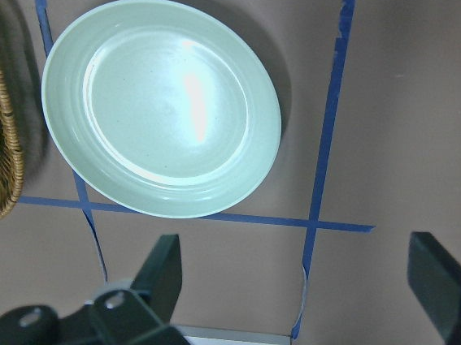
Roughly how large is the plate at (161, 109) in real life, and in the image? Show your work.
True span ≈ 19.1 cm
Edges: (50, 52), (271, 163)
Apparent span = √((271 - 50)² + (163 - 52)²) = 247 px
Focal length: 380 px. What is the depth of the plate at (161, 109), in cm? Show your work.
Distance from the camera = focal length · true span / apparent span = 380 · 19.1 / 247 = 29.4 cm
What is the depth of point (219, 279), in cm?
43.7
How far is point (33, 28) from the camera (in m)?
0.303
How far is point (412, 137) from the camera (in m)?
0.331
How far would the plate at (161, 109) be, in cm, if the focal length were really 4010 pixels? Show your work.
Distance from the camera = focal length · true span / apparent span = 4010 · 19.1 / 247 = 310.1 cm
